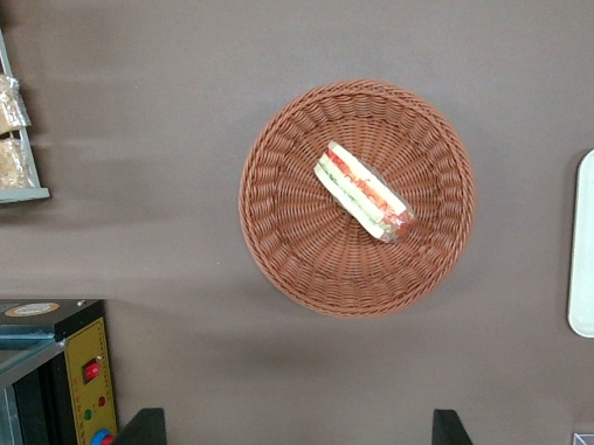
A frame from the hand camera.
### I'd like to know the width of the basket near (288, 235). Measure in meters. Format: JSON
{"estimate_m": 0.291}

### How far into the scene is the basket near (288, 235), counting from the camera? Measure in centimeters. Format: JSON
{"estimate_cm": 61.6}

